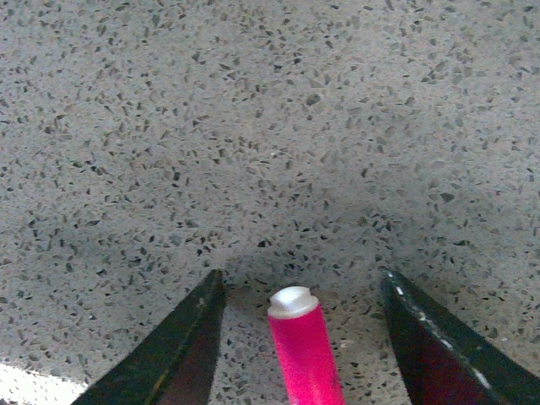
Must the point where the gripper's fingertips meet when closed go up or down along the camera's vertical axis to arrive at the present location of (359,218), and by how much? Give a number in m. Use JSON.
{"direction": "up", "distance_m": 0.019}

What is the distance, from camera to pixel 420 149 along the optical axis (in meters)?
0.100

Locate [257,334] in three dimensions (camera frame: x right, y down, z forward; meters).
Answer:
(-0.004, 0.039, 0.102)

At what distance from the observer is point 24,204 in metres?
0.105

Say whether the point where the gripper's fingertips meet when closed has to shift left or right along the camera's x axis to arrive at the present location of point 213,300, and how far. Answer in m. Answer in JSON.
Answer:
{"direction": "left", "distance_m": 0.023}

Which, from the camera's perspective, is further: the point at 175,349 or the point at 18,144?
the point at 18,144

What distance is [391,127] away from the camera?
101mm

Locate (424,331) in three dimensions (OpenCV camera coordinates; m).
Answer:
(0.035, 0.028, 0.075)

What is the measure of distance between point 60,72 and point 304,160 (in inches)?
3.18

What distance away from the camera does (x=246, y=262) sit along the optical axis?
10.2 cm

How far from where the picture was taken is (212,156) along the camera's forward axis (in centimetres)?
10.3

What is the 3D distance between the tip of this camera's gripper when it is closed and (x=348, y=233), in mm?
21

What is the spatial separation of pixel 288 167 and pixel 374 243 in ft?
0.113

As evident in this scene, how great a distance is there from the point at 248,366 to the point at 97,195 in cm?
7.0

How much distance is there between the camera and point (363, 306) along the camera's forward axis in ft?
0.334

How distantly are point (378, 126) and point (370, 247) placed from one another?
36 millimetres

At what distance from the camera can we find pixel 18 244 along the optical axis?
0.105 metres

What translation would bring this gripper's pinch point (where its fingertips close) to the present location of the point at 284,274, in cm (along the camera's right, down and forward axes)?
(-0.3, -0.2, 0.2)

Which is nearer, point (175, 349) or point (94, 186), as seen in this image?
point (175, 349)

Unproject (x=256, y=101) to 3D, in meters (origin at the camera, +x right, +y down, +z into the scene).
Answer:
(-0.004, -0.032, 0.102)

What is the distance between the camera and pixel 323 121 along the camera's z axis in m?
0.101

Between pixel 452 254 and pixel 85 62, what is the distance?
0.127 metres

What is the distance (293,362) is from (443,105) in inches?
3.41

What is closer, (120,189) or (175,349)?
(175,349)

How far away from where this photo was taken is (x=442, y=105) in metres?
0.100
